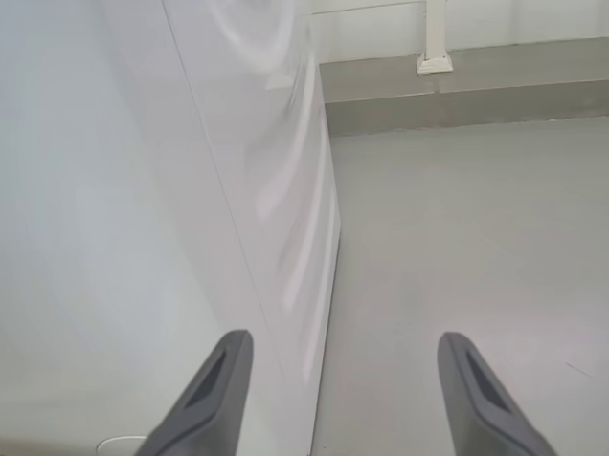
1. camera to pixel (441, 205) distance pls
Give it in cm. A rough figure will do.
79 cm
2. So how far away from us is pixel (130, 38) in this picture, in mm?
197 mm
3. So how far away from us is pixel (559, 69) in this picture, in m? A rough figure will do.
1.02 m
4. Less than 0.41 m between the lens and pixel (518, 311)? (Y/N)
N
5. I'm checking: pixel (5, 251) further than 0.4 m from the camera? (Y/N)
N
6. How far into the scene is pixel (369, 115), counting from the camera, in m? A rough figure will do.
1.05 m
